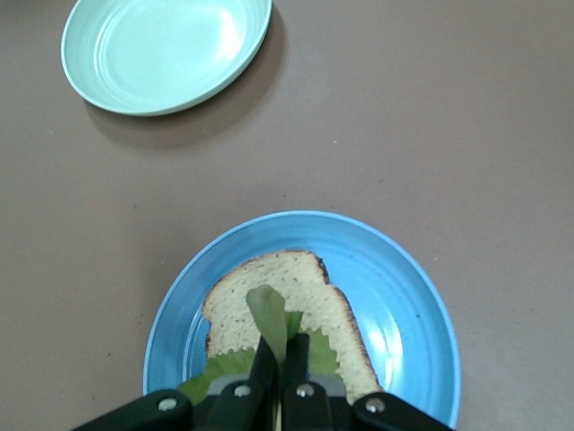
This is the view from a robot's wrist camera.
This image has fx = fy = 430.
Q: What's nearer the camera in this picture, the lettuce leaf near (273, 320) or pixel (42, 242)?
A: The closer one is the lettuce leaf near (273, 320).
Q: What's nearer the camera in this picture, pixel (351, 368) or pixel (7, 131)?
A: The closer one is pixel (351, 368).
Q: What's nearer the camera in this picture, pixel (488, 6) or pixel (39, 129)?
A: The closer one is pixel (488, 6).
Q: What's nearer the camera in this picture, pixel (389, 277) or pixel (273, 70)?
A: The closer one is pixel (389, 277).
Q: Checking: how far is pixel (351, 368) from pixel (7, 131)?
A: ~37.5 centimeters
